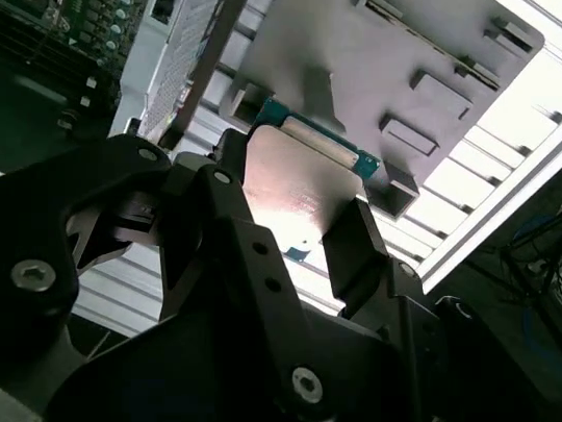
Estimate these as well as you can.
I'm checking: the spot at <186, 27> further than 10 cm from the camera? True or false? True.
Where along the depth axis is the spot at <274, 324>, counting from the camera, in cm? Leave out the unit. 6.9
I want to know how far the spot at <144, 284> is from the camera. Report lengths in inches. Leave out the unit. 21.3
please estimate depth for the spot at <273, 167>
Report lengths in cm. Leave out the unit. 14.1
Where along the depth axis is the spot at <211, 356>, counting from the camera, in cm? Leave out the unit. 6.8
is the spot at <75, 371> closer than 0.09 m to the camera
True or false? True.
